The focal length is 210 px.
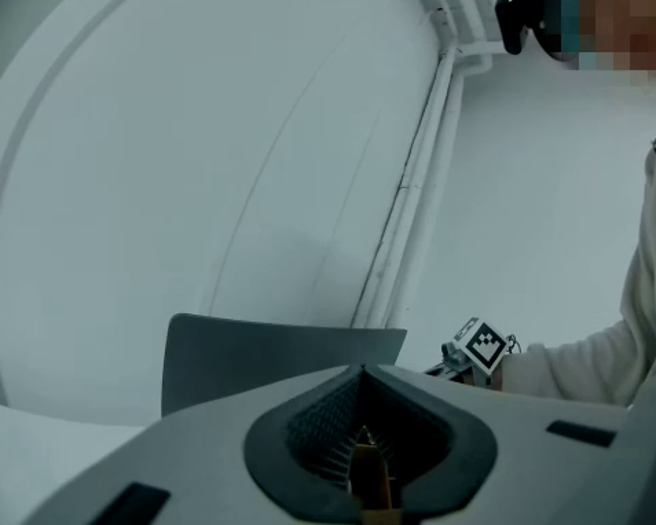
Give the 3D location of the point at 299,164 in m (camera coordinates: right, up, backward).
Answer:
(-0.077, 0.249, -0.506)

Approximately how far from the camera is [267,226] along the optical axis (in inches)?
19.21

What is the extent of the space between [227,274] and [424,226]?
2.657 feet

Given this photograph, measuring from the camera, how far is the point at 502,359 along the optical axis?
9.02 inches

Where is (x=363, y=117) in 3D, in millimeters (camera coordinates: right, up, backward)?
(105, 486, -608)

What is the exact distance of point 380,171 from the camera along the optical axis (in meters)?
0.721

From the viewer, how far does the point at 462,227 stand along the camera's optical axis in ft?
3.016

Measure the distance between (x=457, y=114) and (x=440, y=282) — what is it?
1.037 m

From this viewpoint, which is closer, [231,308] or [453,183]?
[231,308]

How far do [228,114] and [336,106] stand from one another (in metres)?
0.316

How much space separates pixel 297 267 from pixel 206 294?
0.238m

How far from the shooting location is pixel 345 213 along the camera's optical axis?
0.648 meters

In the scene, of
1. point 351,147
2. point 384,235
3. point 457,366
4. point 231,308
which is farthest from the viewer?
point 384,235

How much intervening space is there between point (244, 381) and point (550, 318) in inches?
43.73

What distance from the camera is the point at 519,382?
0.206 meters

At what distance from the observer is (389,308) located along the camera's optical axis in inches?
33.92

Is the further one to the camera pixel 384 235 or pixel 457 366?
pixel 384 235

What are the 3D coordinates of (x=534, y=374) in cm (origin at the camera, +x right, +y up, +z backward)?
(30.6, -17.2, -19.6)

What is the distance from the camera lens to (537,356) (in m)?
0.206

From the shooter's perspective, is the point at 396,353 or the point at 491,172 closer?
the point at 396,353

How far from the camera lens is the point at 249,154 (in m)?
0.421

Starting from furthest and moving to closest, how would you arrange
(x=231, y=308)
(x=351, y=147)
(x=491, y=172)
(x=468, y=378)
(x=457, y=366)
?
(x=491, y=172) > (x=351, y=147) > (x=231, y=308) > (x=457, y=366) > (x=468, y=378)

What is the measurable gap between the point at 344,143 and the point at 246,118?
0.298 m
